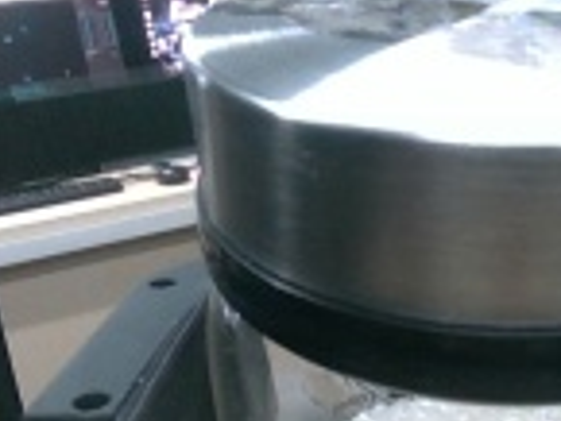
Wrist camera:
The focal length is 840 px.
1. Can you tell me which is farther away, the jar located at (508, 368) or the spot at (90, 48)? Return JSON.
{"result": "spot at (90, 48)"}
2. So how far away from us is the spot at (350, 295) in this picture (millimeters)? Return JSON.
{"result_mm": 64}
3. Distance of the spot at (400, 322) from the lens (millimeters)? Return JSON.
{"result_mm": 63}
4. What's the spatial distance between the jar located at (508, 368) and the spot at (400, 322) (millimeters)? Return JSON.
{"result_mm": 9}
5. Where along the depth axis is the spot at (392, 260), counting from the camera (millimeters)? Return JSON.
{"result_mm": 62}
